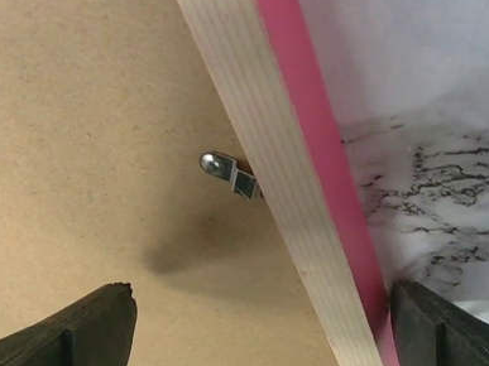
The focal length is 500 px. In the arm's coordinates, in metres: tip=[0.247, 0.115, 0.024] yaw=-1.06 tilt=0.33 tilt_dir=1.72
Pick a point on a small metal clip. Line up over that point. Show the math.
Small metal clip: at (221, 165)
Going straight down, the gripper lands at: (268, 279)
Error right in the image ≈ -0.012 m
Error up in the image ≈ 0.041 m
Image right, in the arm's axes = (cos(yaw), sin(yaw)) = (cos(-1.06), sin(-1.06)) = (0.489, -0.872)
Image up, in the arm's axes = (-sin(yaw), cos(yaw)) = (0.872, 0.489)
Move = error right × image right + error up × image up = -0.012 × (0.489, -0.872) + 0.041 × (0.872, 0.489) = (0.030, 0.031) m
New position = tip + move = (0.247, 0.115) + (0.030, 0.031) = (0.277, 0.146) m
Distance to move = √(0.030² + 0.031²) = 0.043 m
Lined up to begin with (within 0.02 m)? 0.043 ≥ 0.02, so no
